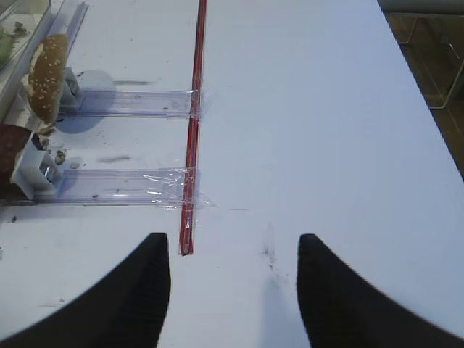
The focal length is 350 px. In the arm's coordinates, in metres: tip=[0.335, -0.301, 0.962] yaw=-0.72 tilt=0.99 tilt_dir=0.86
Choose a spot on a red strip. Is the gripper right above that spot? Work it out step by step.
Red strip: pixel (193, 130)
Where the gripper would land: (231, 343)
Gap right in the image: about -0.042 m
Gap up in the image: about 0.203 m
Image right, in the arm's axes = (cos(yaw), sin(yaw)) = (cos(-0.72), sin(-0.72)) = (0.752, -0.659)
Image up, in the arm's axes = (-sin(yaw), cos(yaw)) = (0.659, 0.752)
Move = gap right * image right + gap up * image up = -0.042 * (0.752, -0.659) + 0.203 * (0.659, 0.752) = (0.102, 0.180) m
New position = tip + move = (0.335, -0.301) + (0.102, 0.180) = (0.437, -0.121) m
Distance to move = sqrt(0.102^2 + 0.180^2) = 0.207 m
Lined up (within 0.02 m)? 0.207 >= 0.02, so no
